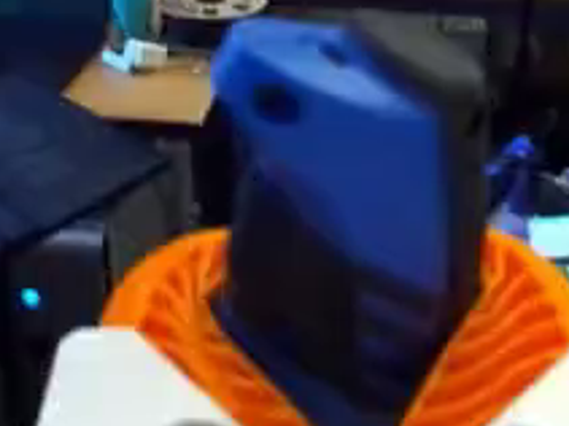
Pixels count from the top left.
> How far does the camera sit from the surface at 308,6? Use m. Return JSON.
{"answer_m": 2.22}
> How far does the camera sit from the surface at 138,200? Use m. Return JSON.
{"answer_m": 1.73}
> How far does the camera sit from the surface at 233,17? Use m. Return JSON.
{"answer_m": 1.68}
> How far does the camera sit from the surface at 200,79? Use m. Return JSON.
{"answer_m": 1.62}
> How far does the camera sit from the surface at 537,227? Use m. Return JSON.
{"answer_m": 1.02}
